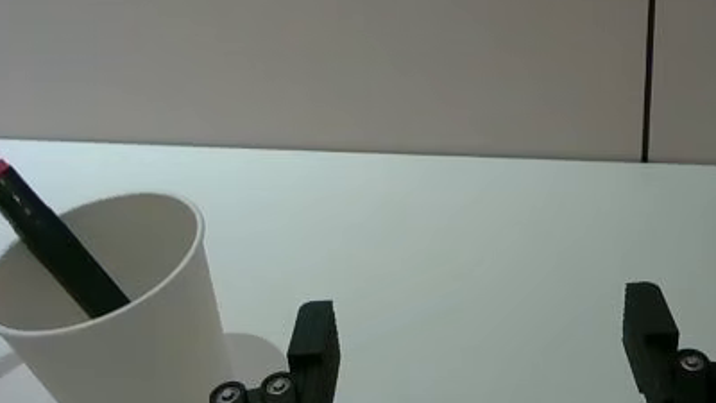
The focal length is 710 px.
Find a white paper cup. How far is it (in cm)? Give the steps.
Position in the image: (106, 350)
Edges: (54, 399), (207, 264)
Apparent span = sqrt((207 - 54)^2 + (399 - 264)^2) = 204 px
Real span ≈ 8.1 cm
Distance from the camera = focal length * real span / apparent span = 710 * 8.1 / 204 = 28.2 cm
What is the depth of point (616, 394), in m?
0.35
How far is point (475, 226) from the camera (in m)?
0.47
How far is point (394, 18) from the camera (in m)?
0.48
